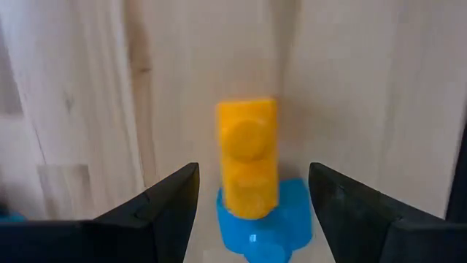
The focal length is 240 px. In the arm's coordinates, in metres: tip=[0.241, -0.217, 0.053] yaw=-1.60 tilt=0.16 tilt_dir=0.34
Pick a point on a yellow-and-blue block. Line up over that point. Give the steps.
Yellow-and-blue block: at (252, 172)
Going straight down, the gripper lands at: (256, 162)
Error right in the image ~ -0.002 m
Error up in the image ~ -0.005 m
Image right, in the arm's axes = (cos(yaw), sin(yaw)) = (cos(-1.60), sin(-1.60)) = (-0.029, -1.000)
Image up, in the arm's axes = (-sin(yaw), cos(yaw)) = (1.000, -0.029)
Move = error right * image right + error up * image up = -0.002 * (-0.029, -1.000) + (-0.005) * (1.000, -0.029) = (-0.005, 0.002) m
Target = tip + move = (0.241, -0.217) + (-0.005, 0.002) = (0.236, -0.215) m
Distance to move = sqrt((-0.005)**2 + 0.002**2) = 0.005 m
Lined up already (within 0.02 m)? 0.005 < 0.02, so yes
